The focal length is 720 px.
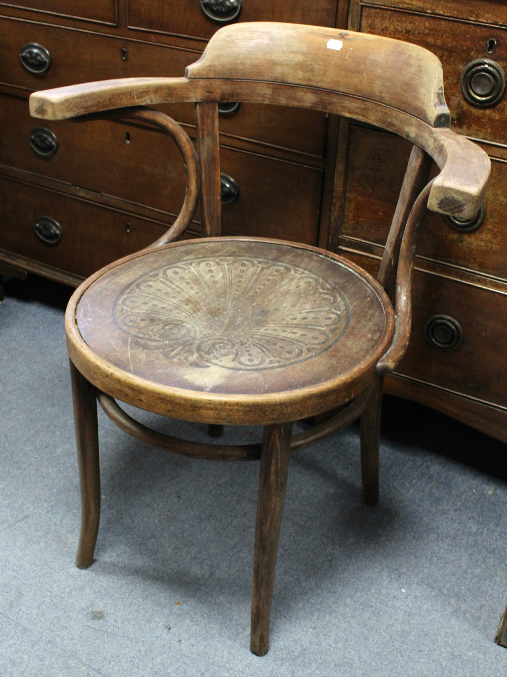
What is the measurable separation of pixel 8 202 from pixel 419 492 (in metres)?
1.32

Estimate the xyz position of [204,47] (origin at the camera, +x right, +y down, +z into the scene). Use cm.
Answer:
(-10, -59, 147)

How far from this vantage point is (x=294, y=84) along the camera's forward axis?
51.3 inches

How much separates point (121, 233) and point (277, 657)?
106cm

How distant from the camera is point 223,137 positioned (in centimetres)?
154

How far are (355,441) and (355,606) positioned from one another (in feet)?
1.58

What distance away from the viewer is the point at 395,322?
1.14 m

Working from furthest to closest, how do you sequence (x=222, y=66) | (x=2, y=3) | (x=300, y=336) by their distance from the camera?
(x=2, y=3) > (x=222, y=66) > (x=300, y=336)

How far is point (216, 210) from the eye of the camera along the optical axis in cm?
141

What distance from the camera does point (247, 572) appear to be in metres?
1.40

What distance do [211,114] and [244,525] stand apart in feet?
2.69

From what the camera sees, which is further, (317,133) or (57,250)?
(57,250)

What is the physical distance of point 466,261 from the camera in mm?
1370

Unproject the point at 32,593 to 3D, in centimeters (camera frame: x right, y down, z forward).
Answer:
(-40, 47, 133)

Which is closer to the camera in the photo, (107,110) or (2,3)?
(107,110)

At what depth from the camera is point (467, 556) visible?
145 centimetres

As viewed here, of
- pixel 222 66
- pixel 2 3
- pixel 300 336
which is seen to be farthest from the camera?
pixel 2 3

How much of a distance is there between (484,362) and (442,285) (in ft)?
0.58

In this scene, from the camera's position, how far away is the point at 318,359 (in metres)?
1.06

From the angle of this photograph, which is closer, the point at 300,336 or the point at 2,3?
the point at 300,336

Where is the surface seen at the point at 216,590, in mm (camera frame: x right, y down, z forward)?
(-70, 473, 1358)

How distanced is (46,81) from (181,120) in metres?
0.38

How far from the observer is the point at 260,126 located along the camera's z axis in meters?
1.49
